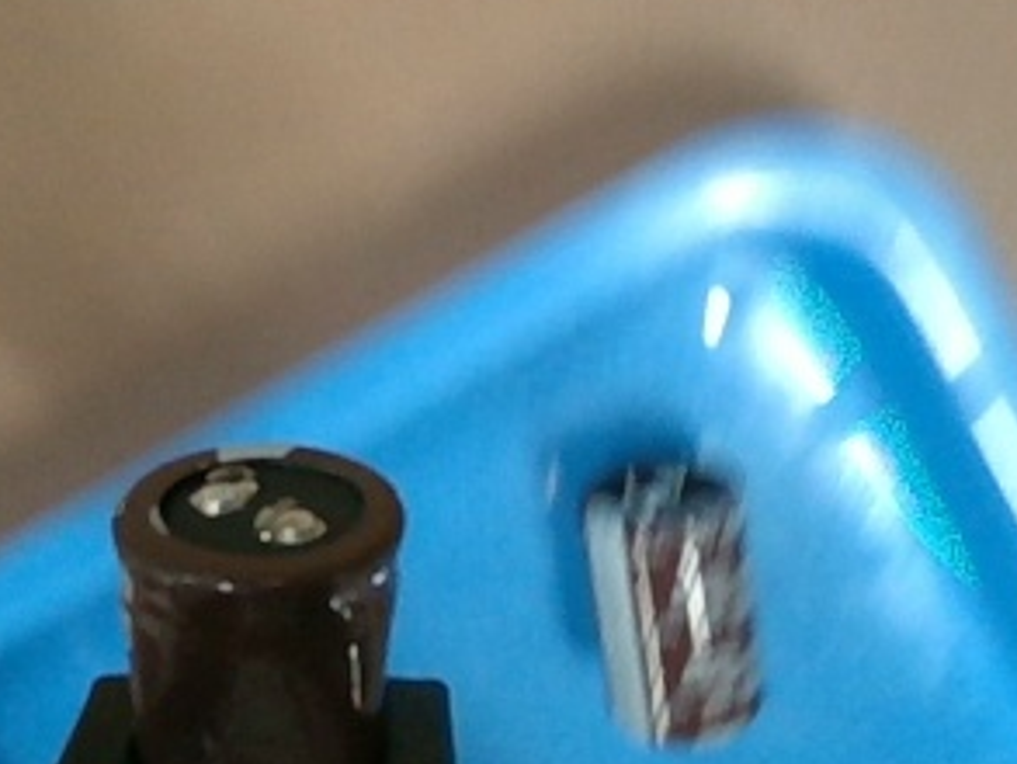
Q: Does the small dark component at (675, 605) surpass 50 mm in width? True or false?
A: false
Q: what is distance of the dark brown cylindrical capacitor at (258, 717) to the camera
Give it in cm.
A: 13 cm
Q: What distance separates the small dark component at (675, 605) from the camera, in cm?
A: 24 cm
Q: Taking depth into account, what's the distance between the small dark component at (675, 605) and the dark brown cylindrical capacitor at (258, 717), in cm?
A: 13 cm
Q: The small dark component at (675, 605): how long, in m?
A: 0.05 m
